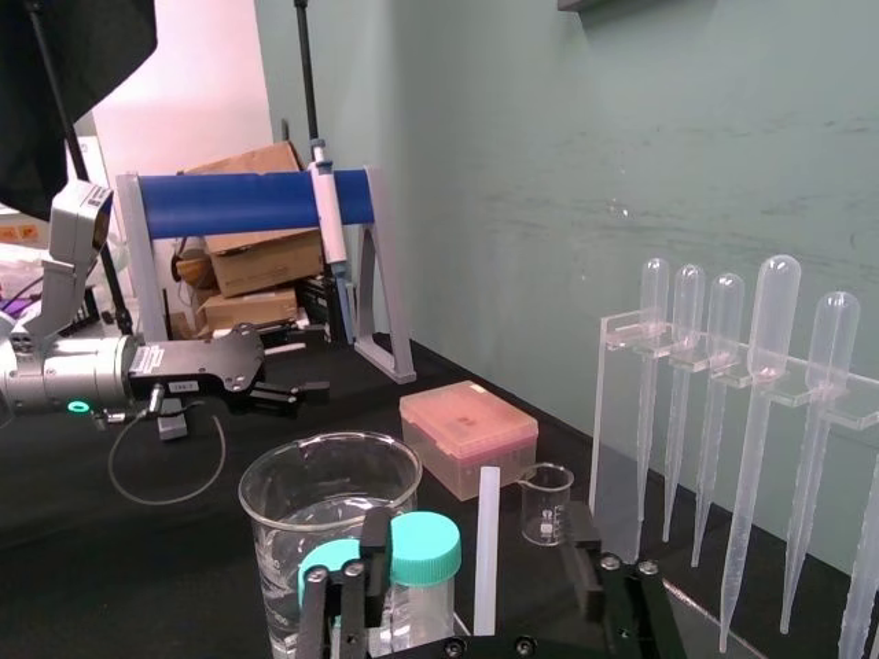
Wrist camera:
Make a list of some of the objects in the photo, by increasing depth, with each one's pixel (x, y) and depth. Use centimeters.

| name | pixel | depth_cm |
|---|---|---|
| plastic transfer pipette | [837, 317] | 19.7 |
| plastic transfer pipette | [776, 297] | 21.4 |
| white plastic stick | [809, 471] | 21.9 |
| white plastic stick | [757, 420] | 23.5 |
| plastic transfer pipette | [727, 295] | 23.8 |
| white plastic stick | [713, 420] | 26.1 |
| plastic transfer pipette | [688, 295] | 26.3 |
| plastic transfer pipette | [655, 271] | 27.8 |
| white plastic stick | [680, 385] | 28.3 |
| white plastic stick | [647, 391] | 30.6 |
| small glass beaker | [301, 496] | 31.7 |
| small glass beaker | [545, 486] | 42.0 |
| pink plastic box | [455, 430] | 47.3 |
| brown cardboard box | [220, 312] | 179.5 |
| brown cardboard box | [245, 262] | 186.7 |

